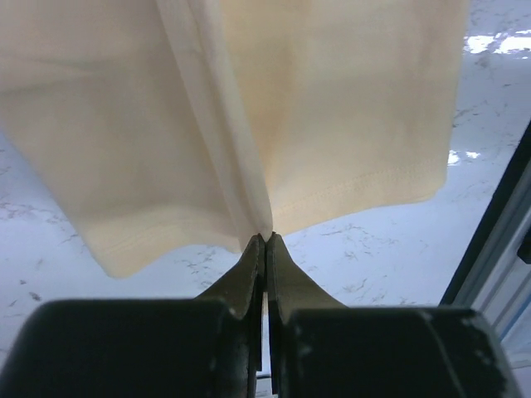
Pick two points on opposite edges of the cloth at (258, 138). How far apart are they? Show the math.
Actual span ≈ 23.5 cm
Opposite edges: (9, 138), (449, 138)
Span in the image = 449 − 9 = 440 px
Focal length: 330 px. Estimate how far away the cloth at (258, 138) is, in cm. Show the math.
Depth = focal length × actual span / span in the image = 330 × 23.5 / 440 = 17.6 cm
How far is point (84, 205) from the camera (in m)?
0.179
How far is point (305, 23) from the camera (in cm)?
14.9
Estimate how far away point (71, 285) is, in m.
0.220
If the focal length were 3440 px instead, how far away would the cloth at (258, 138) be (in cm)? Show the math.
Depth = focal length × actual span / span in the image = 3440 × 23.5 / 440 = 183.7 cm
